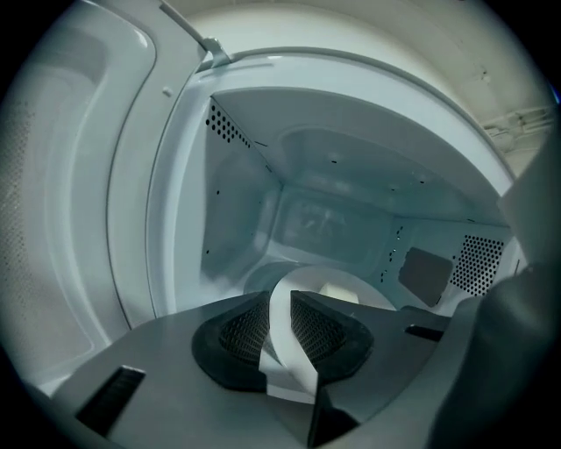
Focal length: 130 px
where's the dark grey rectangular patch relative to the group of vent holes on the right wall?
The grey patch is just left of the vent holes.
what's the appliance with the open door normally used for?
heating food
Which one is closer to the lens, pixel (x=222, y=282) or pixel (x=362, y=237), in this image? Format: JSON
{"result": "pixel (x=222, y=282)"}
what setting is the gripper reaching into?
inside of an open microwave
